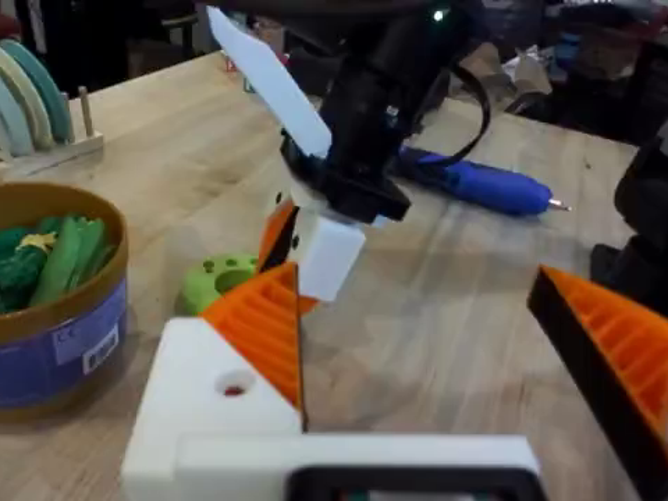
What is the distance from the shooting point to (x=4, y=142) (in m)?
0.505

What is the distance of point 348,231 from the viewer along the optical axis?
12.01 inches

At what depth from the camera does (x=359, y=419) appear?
0.339 m

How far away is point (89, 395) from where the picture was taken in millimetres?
317

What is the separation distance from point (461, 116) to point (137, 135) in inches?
20.89

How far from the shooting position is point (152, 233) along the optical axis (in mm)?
473

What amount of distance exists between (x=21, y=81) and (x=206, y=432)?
0.524 metres

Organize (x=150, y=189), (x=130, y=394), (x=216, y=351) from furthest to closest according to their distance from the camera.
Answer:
(x=150, y=189), (x=130, y=394), (x=216, y=351)

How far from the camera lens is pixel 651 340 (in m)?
0.131

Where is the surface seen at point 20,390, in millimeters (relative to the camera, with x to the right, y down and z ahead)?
(-168, 75, 261)

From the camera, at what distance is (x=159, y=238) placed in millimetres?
466

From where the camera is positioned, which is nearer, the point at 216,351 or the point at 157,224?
the point at 216,351

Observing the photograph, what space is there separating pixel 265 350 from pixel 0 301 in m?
0.218

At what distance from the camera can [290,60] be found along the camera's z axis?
2.786 ft

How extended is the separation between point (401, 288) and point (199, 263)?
0.183 metres

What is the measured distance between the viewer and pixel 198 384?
105 millimetres

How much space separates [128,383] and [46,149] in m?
0.338

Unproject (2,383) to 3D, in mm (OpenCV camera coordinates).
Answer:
(-173, 69, 253)

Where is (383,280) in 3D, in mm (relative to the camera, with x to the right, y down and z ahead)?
(45, 27, 467)

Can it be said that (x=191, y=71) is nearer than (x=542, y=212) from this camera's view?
No

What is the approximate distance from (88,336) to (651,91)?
1.913 m

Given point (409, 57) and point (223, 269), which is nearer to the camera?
point (409, 57)

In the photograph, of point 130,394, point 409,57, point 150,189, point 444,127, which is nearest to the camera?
point 409,57
